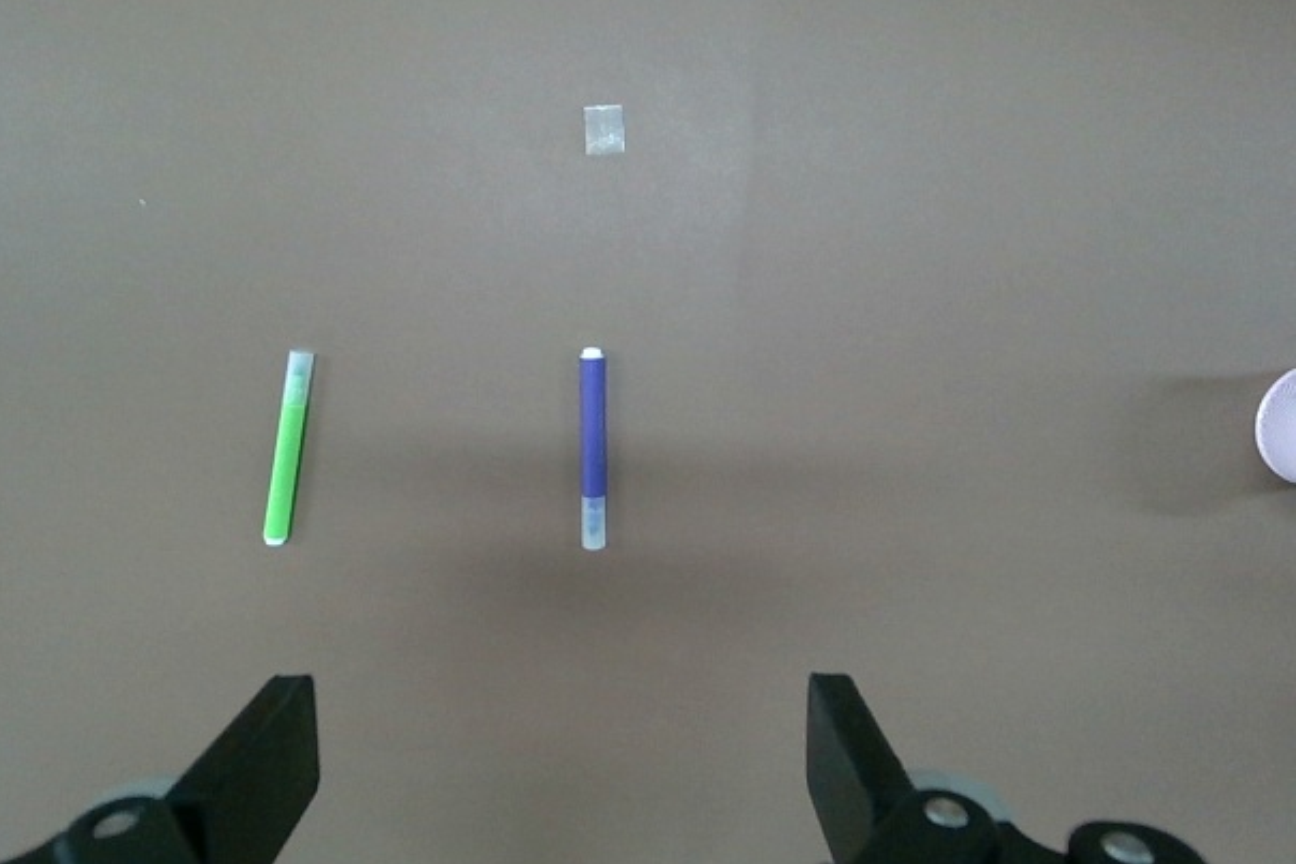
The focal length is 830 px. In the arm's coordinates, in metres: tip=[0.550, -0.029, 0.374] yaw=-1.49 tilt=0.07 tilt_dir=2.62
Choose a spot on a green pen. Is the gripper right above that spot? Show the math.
Green pen: at (301, 361)
Going straight down, the gripper lands at: (624, 389)
Error right in the picture ≈ -0.212 m
Error up in the picture ≈ 0.020 m
Picture right, in the arm's axes = (cos(yaw), sin(yaw)) = (cos(-1.49), sin(-1.49)) = (0.081, -0.997)
Picture up, in the arm's axes = (-sin(yaw), cos(yaw)) = (0.997, 0.081)
Move = error right × picture right + error up × picture up = -0.212 × (0.081, -0.997) + 0.020 × (0.997, 0.081) = (0.003, 0.213) m
New position = tip + move = (0.550, -0.029) + (0.003, 0.213) = (0.553, 0.184) m
Length of the move = √(0.003² + 0.213²) = 0.213 m
Lined up (within 0.02 m)? 0.213 ≥ 0.02, so no
